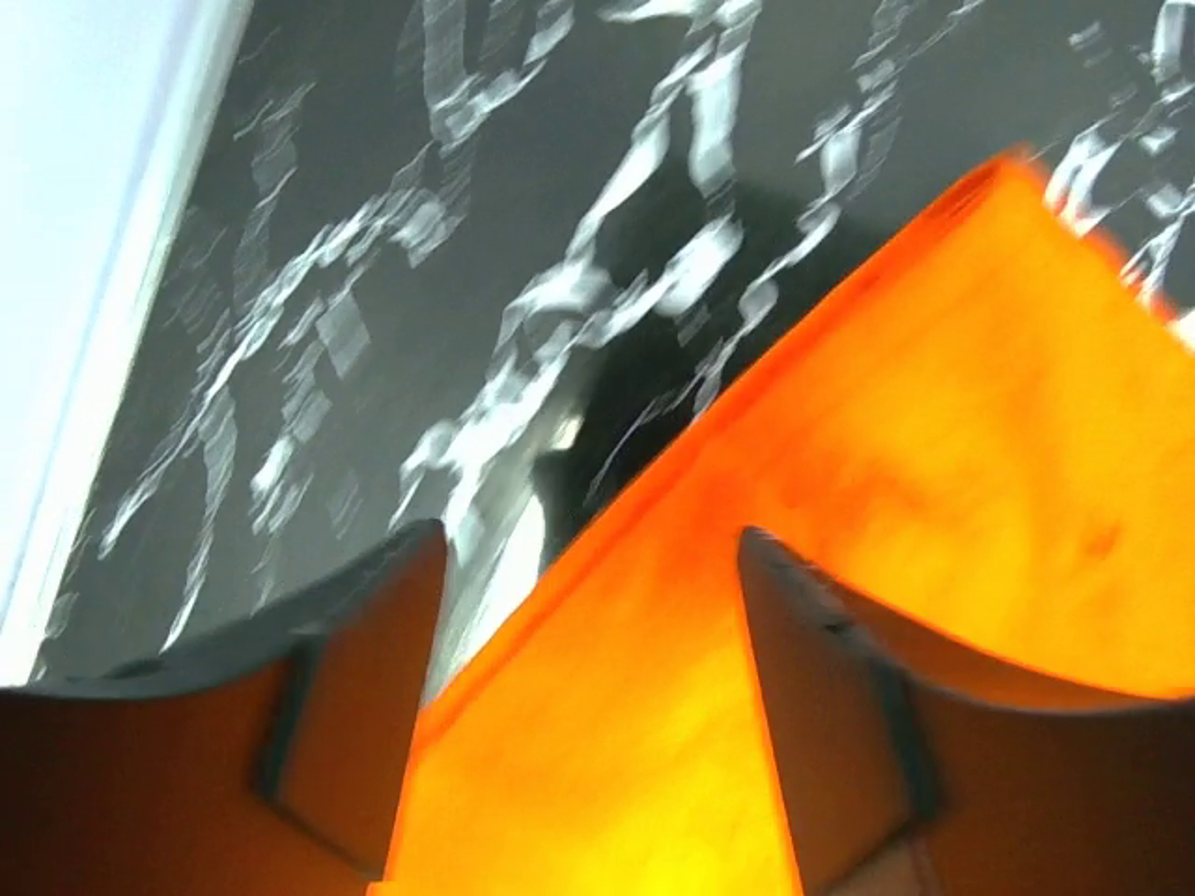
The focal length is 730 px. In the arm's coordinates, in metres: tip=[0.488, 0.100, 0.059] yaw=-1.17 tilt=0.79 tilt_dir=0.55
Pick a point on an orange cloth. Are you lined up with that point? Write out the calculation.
Orange cloth: pixel (964, 437)
Going straight down, the gripper lands at: (613, 518)
Error right in the picture: about 0.081 m
Error up in the picture: about 0.023 m
Picture right, in the arm's axes = (cos(yaw), sin(yaw)) = (cos(-1.17), sin(-1.17)) = (0.390, -0.921)
Picture up, in the arm's axes = (-sin(yaw), cos(yaw)) = (0.921, 0.390)
Move = error right * picture right + error up * picture up = 0.081 * (0.390, -0.921) + 0.023 * (0.921, 0.390) = (0.053, -0.066) m
Target = tip + move = (0.488, 0.100) + (0.053, -0.066) = (0.541, 0.034) m
Distance to move = sqrt(0.053^2 + (-0.066)^2) = 0.085 m
Lined up (within 0.02 m)? 0.085 >= 0.02, so no
